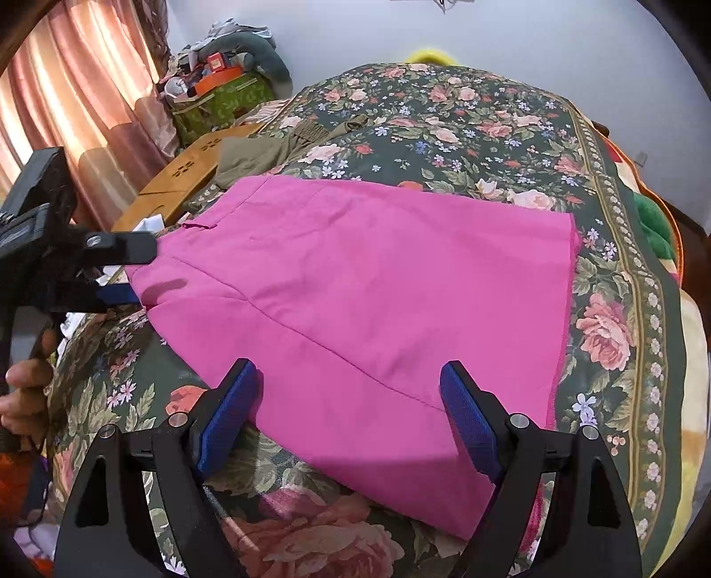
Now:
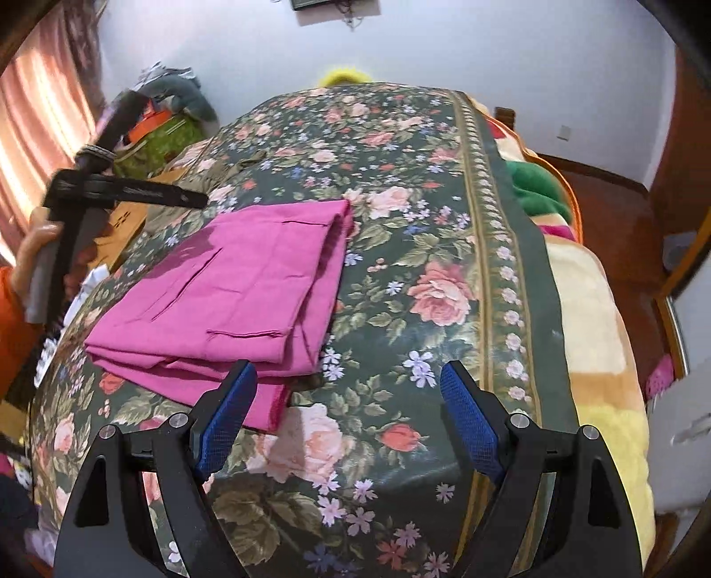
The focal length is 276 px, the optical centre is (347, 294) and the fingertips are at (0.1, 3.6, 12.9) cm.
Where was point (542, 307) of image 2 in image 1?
[676, 363]
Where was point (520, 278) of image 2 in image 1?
[663, 330]
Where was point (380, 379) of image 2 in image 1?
[557, 424]
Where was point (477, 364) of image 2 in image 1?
[628, 414]
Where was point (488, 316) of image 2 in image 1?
[641, 366]
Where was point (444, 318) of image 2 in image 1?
[609, 361]
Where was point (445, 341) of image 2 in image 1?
[607, 386]
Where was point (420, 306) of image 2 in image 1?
[589, 344]
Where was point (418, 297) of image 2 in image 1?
[587, 332]
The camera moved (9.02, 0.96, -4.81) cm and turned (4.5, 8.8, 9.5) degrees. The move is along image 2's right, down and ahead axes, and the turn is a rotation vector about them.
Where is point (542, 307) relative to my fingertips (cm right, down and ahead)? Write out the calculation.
Same point in image 1: (676, 363)
Lens distortion: too large to triangulate
Depth ≈ 15.9 cm
Right of the camera ≈ 13.8 cm
Down from the camera ≈ 0.9 cm
Offset = (right, down, depth) - fingertips = (13.8, 0.9, 15.9) - (0.1, 3.6, 12.9) = (13.7, -2.7, 3.0) cm
If I closed now, would that point be between the fingertips? no
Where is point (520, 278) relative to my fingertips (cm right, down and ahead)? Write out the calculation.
Same point in image 1: (663, 330)
Lens distortion: too large to triangulate
Depth ≈ 17.6 cm
Right of the camera ≈ 12.8 cm
Down from the camera ≈ -1.2 cm
Offset = (right, down, depth) - fingertips = (12.8, -1.2, 17.6) - (0.1, 3.6, 12.9) = (12.7, -4.8, 4.7) cm
If I closed now, would that point be between the fingertips? no
